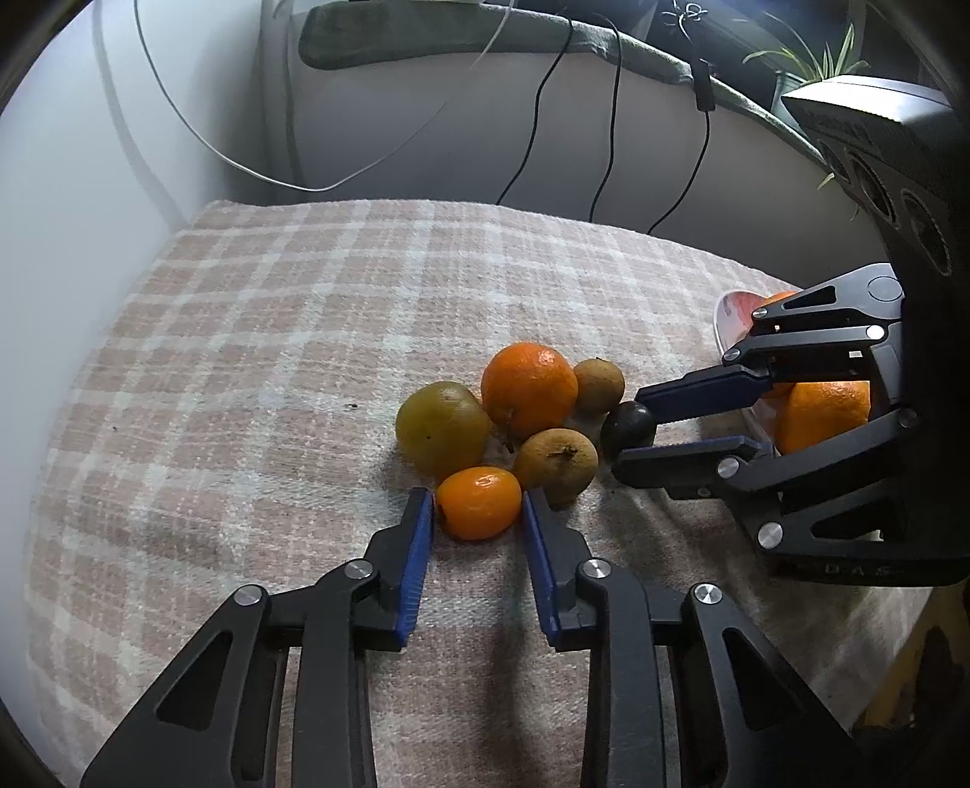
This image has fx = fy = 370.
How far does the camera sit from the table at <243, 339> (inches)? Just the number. 6.2
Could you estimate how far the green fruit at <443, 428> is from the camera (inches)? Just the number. 4.8
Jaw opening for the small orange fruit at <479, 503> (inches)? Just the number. 1.0
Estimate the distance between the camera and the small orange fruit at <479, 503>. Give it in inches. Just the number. 4.4
